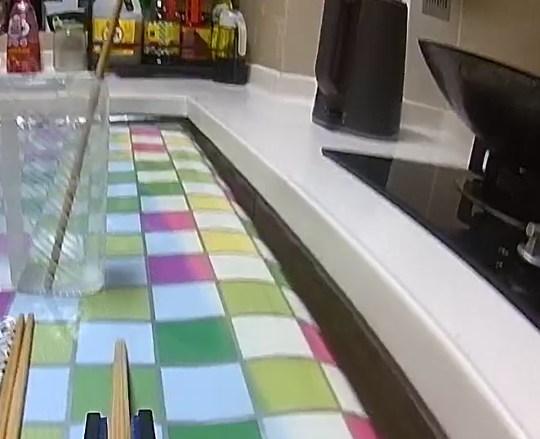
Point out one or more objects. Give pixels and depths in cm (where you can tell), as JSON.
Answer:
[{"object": "black kettle", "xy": [359, 58], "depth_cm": 77.7}, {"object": "single wooden chopstick", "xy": [119, 426]}, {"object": "white counter", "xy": [444, 329], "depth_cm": 27.6}]

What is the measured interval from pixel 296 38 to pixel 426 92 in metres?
0.309

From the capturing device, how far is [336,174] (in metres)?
0.558

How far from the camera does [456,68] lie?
1.603 feet

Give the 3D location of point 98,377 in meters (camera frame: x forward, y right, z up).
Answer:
(0.263, -0.096, -0.090)

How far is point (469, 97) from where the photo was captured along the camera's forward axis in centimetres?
50.3

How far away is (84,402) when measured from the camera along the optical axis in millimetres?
241

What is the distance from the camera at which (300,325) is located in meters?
0.350

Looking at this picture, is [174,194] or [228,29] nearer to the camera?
[174,194]

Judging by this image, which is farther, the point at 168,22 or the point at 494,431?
the point at 168,22

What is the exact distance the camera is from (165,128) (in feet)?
2.862

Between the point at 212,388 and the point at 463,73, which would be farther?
the point at 463,73

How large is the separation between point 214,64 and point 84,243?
112.0 cm

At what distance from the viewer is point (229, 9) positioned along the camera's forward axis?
1.258 m

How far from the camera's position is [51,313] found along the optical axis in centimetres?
31.3

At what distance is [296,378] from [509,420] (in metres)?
0.132

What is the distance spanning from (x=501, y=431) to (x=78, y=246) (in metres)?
0.292

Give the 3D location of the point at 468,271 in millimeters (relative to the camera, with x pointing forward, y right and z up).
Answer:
(371, 158, -33)
